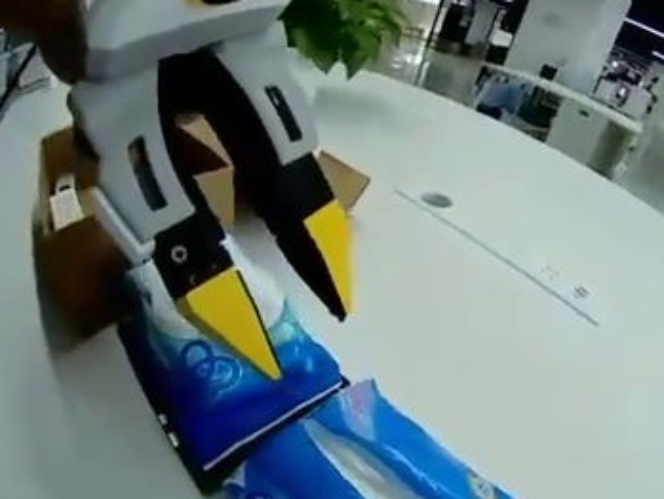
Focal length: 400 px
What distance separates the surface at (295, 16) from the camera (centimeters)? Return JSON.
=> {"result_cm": 63.5}
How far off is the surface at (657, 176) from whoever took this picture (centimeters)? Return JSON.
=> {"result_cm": 142.0}
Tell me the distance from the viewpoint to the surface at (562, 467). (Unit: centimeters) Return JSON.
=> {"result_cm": 20.2}
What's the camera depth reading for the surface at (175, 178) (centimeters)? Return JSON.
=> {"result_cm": 12.8}
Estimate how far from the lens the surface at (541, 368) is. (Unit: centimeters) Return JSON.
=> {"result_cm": 27.7}
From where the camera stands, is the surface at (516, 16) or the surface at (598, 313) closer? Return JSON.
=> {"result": "surface at (598, 313)"}
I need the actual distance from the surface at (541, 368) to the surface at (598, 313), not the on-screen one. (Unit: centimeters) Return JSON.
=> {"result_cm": 13.3}
